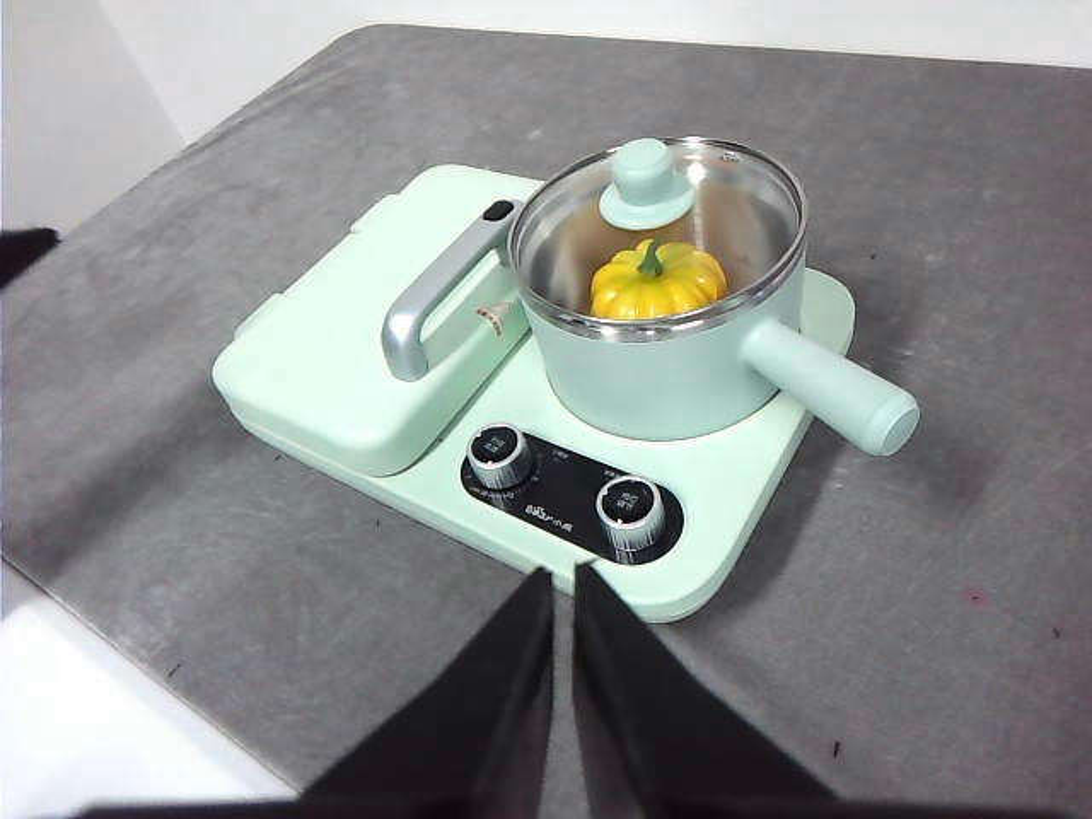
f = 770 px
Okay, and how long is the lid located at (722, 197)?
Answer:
6.0 inches end to end.
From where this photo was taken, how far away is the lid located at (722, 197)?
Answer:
I'd say 17.0 inches.
